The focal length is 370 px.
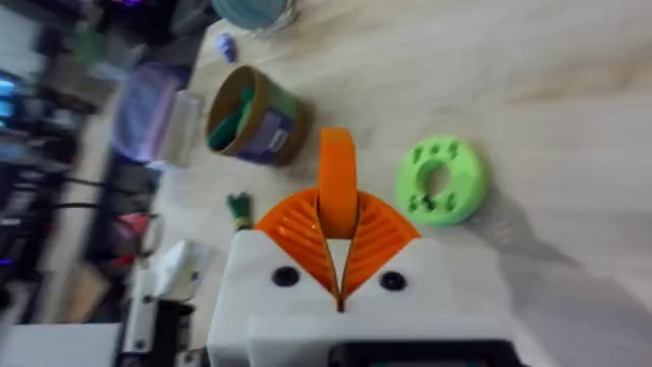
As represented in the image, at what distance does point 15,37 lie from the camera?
410.5 cm

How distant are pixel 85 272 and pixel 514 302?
1676mm

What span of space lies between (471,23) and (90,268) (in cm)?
162.4

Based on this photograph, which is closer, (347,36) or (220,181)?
(347,36)

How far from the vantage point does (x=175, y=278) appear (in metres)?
0.360

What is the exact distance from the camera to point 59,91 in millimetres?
1992

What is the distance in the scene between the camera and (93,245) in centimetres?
170.7

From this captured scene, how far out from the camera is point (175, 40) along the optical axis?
3.815 metres

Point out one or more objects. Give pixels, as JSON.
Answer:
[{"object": "wedge", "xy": [338, 181]}]

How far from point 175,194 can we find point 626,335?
789mm

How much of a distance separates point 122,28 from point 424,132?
4.465 m

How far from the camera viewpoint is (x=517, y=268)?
0.290 metres

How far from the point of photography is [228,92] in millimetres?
568

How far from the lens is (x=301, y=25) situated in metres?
0.644

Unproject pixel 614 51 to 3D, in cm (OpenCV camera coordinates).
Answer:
(22.2, -9.9, 29.0)

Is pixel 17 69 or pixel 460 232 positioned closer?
pixel 460 232

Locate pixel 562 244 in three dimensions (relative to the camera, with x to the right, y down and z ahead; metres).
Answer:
(0.170, 0.048, 0.272)
